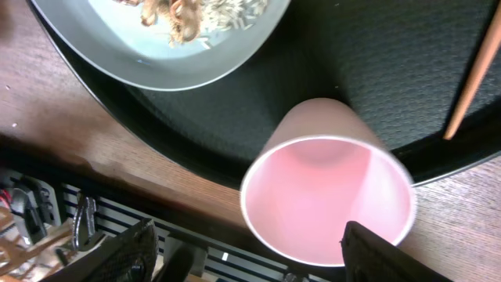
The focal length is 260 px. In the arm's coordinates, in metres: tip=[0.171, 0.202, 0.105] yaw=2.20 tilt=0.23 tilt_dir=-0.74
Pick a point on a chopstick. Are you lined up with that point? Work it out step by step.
Chopstick: at (479, 73)
Spot straight below the gripper: (282, 120)
Error right in the image ≈ 0.112 m
Error up in the image ≈ 0.043 m
Image right, in the arm's axes = (cos(yaw), sin(yaw)) = (cos(2.20), sin(2.20)) = (-0.589, 0.808)
Image up, in the arm's axes = (-sin(yaw), cos(yaw)) = (-0.808, -0.589)
Move = error right × image right + error up × image up = 0.112 × (-0.589, 0.808) + 0.043 × (-0.808, -0.589) = (-0.101, 0.065) m
New position = tip + move = (0.171, 0.202) + (-0.101, 0.065) = (0.070, 0.267) m
Distance to move = √((-0.101)² + 0.065²) = 0.120 m
Lined up (within 0.02 m)? 0.120 ≥ 0.02, so no
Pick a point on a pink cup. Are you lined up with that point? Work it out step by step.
Pink cup: at (326, 179)
Spot straight below the gripper: (282, 120)
Error right in the image ≈ 0.035 m
Error up in the image ≈ -0.029 m
Image right, in the arm's axes = (cos(yaw), sin(yaw)) = (cos(2.20), sin(2.20)) = (-0.589, 0.808)
Image up, in the arm's axes = (-sin(yaw), cos(yaw)) = (-0.808, -0.589)
Move = error right × image right + error up × image up = 0.035 × (-0.589, 0.808) + (-0.029) × (-0.808, -0.589) = (0.003, 0.045) m
New position = tip + move = (0.171, 0.202) + (0.003, 0.045) = (0.174, 0.247) m
Distance to move = √(0.003² + 0.045²) = 0.045 m
Lined up (within 0.02 m)? 0.045 ≥ 0.02, so no
